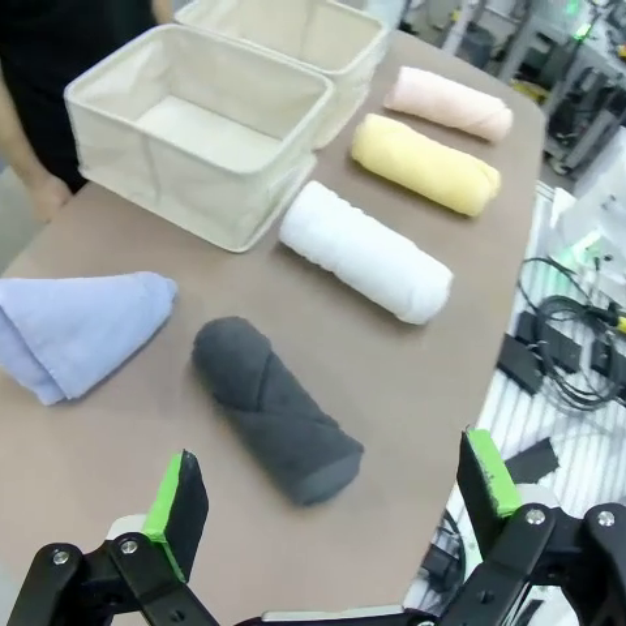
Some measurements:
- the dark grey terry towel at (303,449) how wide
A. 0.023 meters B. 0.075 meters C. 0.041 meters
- B
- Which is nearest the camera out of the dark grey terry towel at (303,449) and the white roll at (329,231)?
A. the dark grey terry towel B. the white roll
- A
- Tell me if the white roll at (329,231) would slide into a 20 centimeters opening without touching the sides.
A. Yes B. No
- A
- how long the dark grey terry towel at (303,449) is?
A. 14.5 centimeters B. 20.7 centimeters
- B
